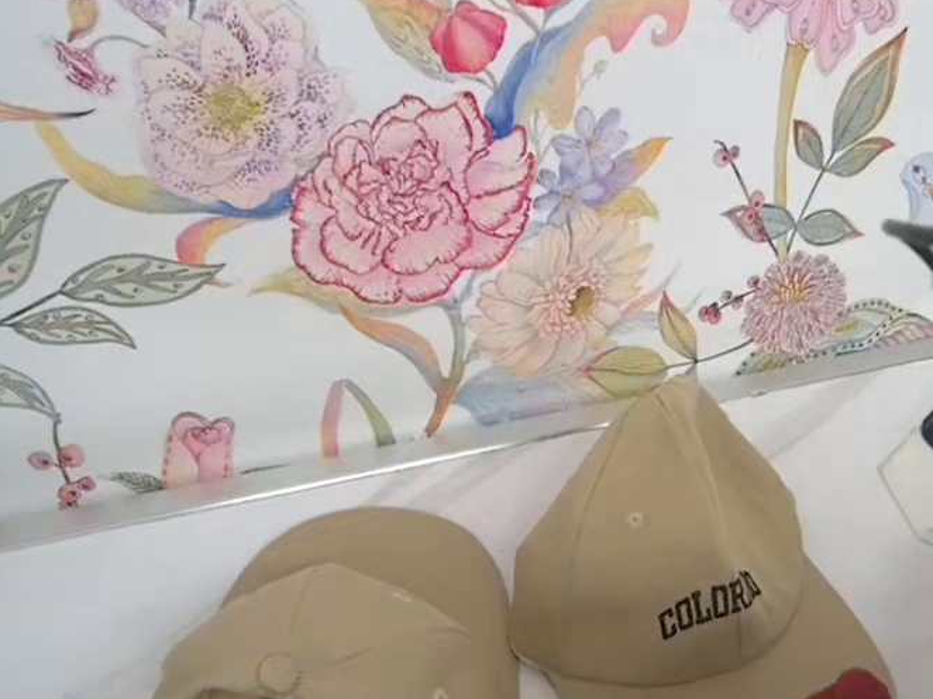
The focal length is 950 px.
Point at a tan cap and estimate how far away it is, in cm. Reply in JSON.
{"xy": [685, 627], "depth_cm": 49.6}
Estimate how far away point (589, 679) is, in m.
0.508
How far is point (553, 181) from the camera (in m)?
0.612
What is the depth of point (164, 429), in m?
0.628
